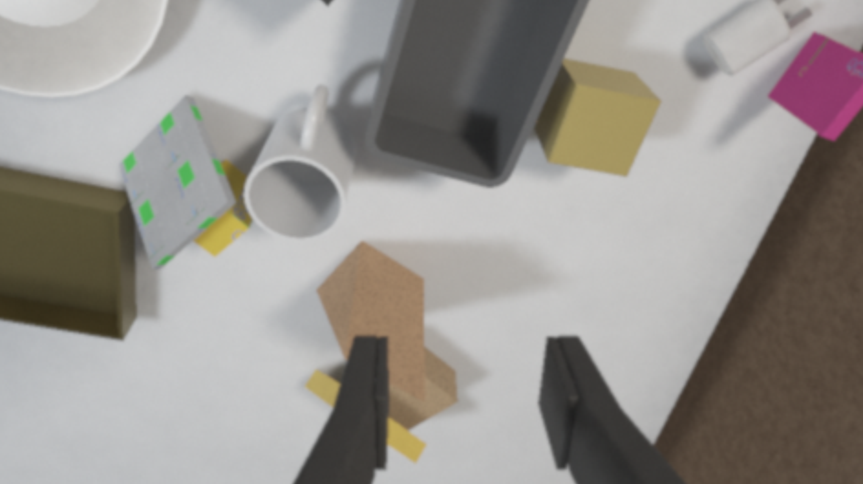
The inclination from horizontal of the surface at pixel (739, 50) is 0 degrees.
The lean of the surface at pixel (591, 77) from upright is 0 degrees.
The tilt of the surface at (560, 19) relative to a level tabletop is 89 degrees.
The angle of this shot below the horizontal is 54 degrees.
